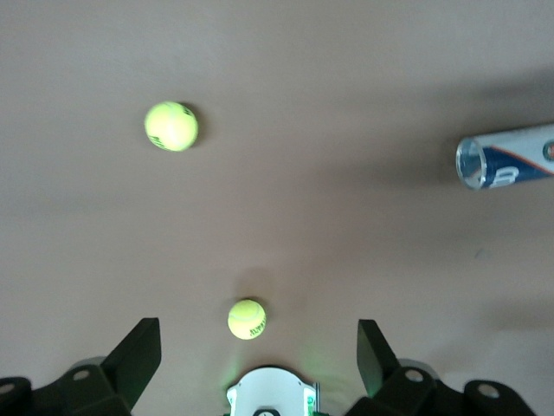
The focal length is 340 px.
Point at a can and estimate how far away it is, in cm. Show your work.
Pixel: (506, 158)
Edges: (502, 131), (510, 183)
Size in pixels = √((510 - 502)² + (183 - 131)²) = 53 px
True size ≈ 7.4 cm
Distance from the camera = focal length · true size / size in pixels = 340 · 7.4 / 53 = 47.5 cm
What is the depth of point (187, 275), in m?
0.612
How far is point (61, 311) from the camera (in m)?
0.651
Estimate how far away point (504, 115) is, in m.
0.493
